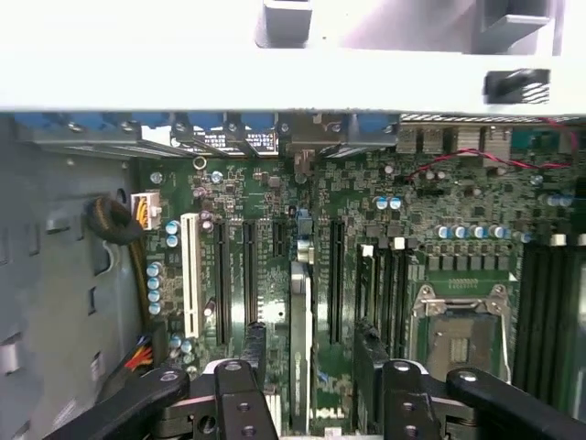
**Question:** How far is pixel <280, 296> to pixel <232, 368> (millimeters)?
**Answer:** 160 mm

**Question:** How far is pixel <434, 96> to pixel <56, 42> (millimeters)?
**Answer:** 275 mm

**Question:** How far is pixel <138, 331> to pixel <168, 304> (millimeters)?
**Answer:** 29 mm

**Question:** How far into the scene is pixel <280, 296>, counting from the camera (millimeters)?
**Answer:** 262 mm

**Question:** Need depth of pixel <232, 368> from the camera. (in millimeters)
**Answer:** 102 mm

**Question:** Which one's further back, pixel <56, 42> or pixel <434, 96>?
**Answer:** pixel <56, 42>

